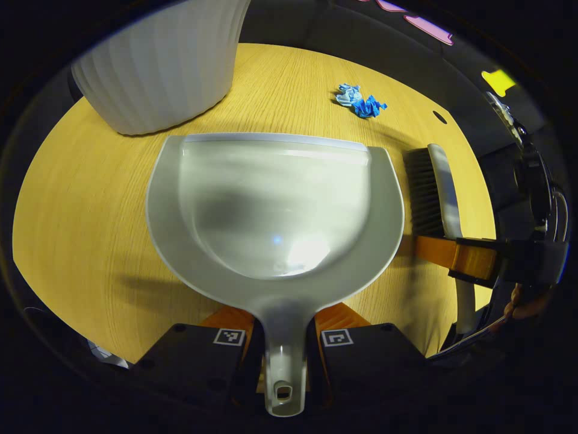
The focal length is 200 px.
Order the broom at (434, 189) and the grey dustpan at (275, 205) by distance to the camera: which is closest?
grey dustpan
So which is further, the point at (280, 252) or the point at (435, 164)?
point at (435, 164)
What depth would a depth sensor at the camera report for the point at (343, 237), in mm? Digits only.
166
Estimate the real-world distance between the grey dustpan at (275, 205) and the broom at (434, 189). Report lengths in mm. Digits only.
213
